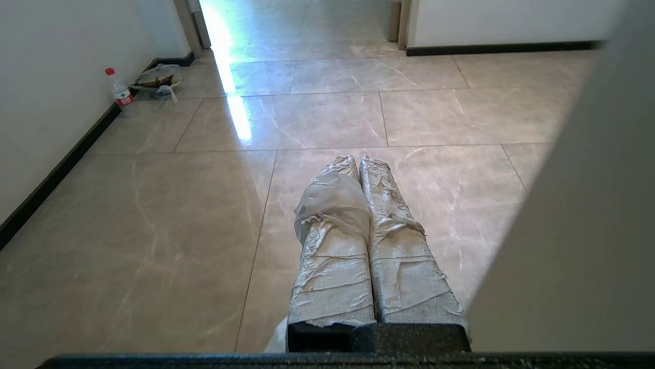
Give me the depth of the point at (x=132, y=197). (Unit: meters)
I'd estimate 1.102 meters.

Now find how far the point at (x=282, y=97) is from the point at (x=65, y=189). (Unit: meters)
Looks like 0.904 meters.

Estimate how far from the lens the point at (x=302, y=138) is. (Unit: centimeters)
Somewhere near 129.2 centimeters.

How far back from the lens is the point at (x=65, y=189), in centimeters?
Estimated at 115.1 centimeters.

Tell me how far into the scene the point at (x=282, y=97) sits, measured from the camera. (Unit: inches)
The point at (x=282, y=97) sits about 60.1 inches away.

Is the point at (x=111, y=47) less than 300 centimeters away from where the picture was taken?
Yes.

